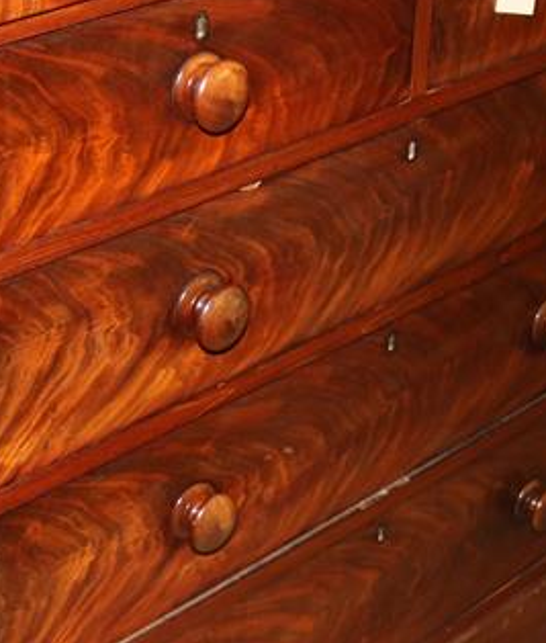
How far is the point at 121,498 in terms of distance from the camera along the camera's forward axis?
140 cm

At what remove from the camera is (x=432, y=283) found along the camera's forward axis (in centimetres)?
165

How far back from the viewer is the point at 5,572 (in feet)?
4.35

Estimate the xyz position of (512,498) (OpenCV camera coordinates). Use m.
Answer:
(0.29, 0.21, 1.92)

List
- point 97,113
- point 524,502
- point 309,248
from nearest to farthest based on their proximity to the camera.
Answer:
1. point 97,113
2. point 309,248
3. point 524,502

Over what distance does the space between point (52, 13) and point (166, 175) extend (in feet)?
0.62

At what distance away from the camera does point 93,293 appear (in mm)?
1287

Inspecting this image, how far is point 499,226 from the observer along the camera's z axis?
170 cm

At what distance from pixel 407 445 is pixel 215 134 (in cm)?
52

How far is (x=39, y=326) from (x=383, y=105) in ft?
1.37

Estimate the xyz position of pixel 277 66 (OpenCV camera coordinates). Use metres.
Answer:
(0.00, -0.21, 1.36)

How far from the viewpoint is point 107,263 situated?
1291 millimetres

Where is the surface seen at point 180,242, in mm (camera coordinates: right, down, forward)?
(-77, -65, 1346)

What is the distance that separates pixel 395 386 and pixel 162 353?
369 millimetres

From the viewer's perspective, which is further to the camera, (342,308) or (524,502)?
(524,502)

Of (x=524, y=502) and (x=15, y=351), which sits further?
(x=524, y=502)

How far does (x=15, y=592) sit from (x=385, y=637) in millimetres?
605

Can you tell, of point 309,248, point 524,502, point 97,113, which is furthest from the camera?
point 524,502

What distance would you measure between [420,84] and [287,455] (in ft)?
1.22

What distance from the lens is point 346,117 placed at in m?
1.45

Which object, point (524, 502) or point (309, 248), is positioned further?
point (524, 502)

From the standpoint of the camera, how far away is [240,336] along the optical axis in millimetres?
1425

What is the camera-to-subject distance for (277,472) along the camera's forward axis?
156cm
